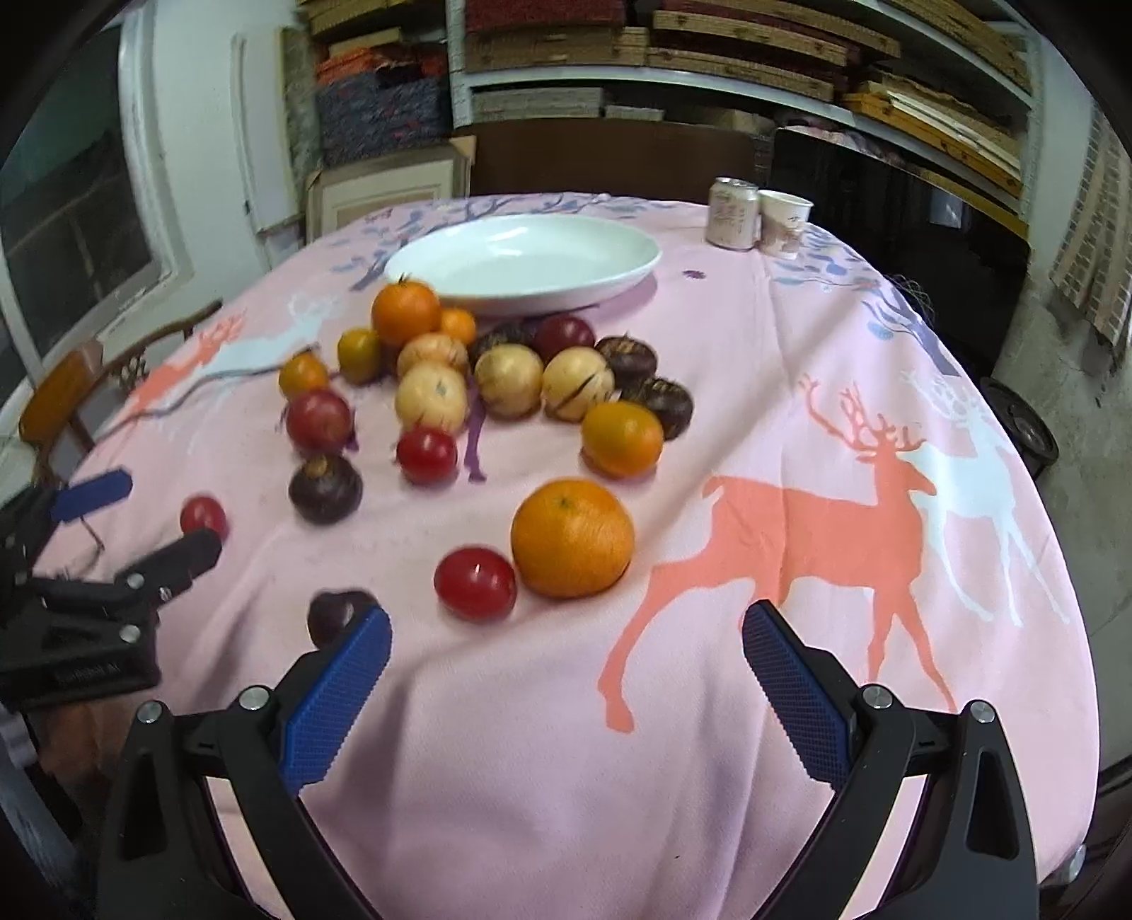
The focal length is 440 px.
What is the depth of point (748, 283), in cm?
39.3
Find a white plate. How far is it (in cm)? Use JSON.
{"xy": [516, 263], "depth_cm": 40.0}
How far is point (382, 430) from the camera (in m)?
0.245
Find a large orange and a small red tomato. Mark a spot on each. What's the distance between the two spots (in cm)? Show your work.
Large orange: pixel (572, 531), depth ≈ 15.1 cm
Small red tomato: pixel (473, 579), depth ≈ 15.7 cm
Offset across the image ≈ 4.1 cm
Depth offset = 15.7 - 15.1 = 0.6 cm
Straight-line distance = √(offset across the image² + depth offset²) = √(4.1² + 0.6²) = 4.1 cm
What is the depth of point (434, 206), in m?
0.620
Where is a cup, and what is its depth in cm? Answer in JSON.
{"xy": [784, 212], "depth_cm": 41.5}
